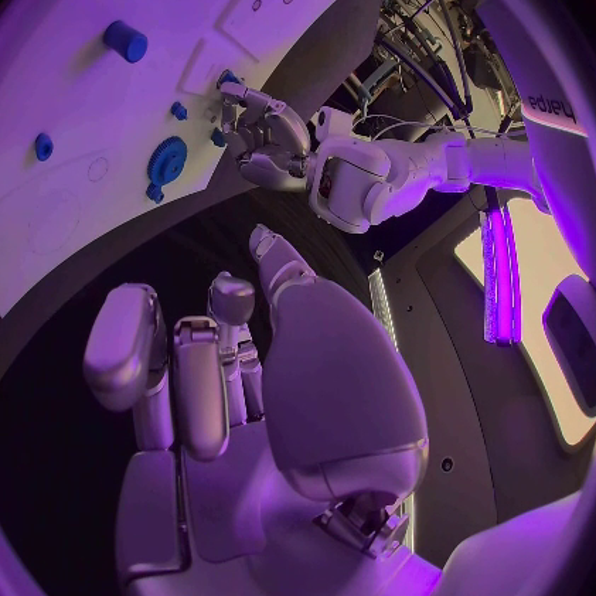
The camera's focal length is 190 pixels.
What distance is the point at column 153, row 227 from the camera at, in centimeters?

About 28.4 centimeters.

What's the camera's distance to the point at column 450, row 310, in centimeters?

155.0 centimeters or so.

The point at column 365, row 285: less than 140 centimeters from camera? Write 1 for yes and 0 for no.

0

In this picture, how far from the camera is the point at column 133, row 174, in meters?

Estimated at 0.157 meters.

